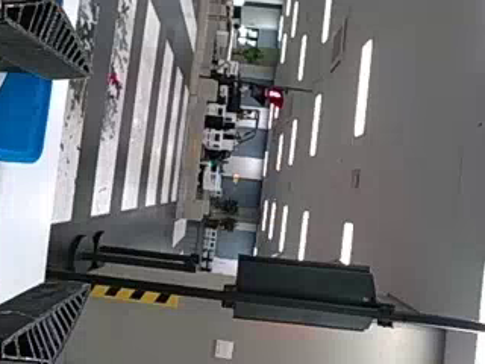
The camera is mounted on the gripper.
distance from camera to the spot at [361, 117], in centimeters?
About 444 cm.
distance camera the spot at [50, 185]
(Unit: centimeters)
It's about 59 cm away.
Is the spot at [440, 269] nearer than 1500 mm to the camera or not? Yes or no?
no
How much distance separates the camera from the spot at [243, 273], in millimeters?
Depth: 1725 mm.
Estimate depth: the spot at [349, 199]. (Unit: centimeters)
It's roughly 453 cm from the lens.
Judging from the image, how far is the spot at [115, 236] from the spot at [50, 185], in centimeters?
About 272 cm, straight-line.
